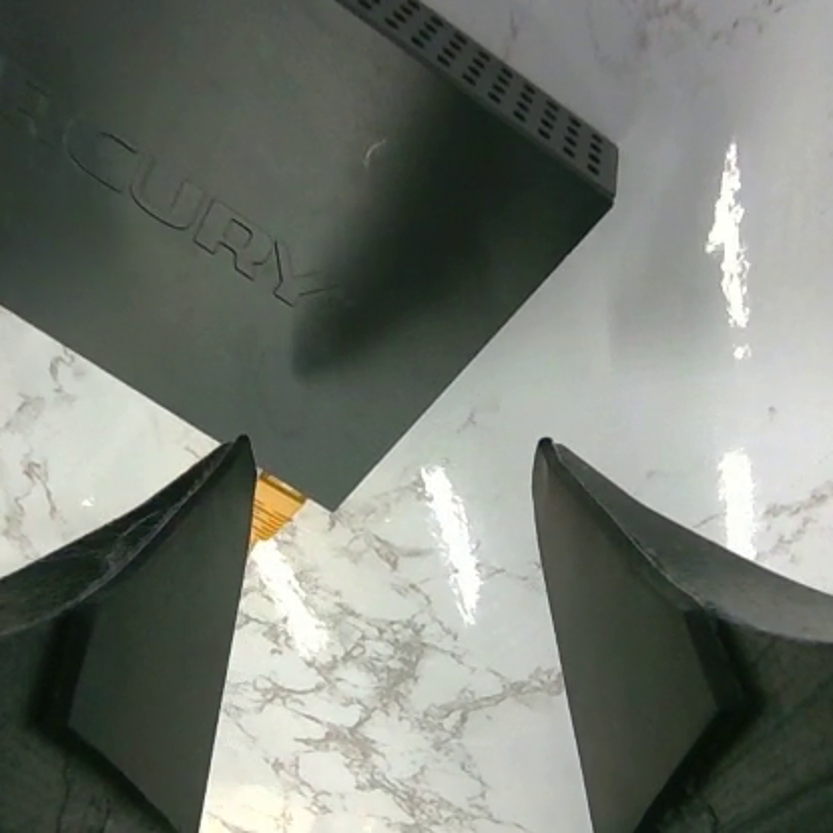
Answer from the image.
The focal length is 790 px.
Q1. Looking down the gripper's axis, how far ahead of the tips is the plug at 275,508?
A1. roughly 0.020 meters

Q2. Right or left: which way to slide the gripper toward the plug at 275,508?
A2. left

